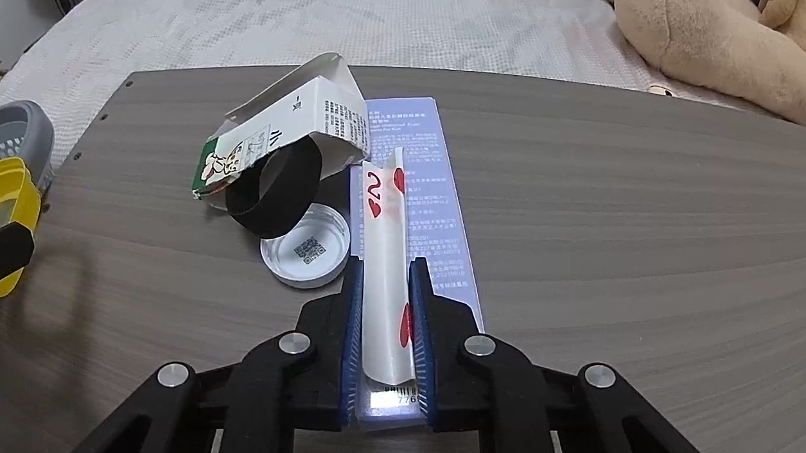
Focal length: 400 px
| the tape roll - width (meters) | 0.044 |
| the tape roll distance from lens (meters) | 0.149 |
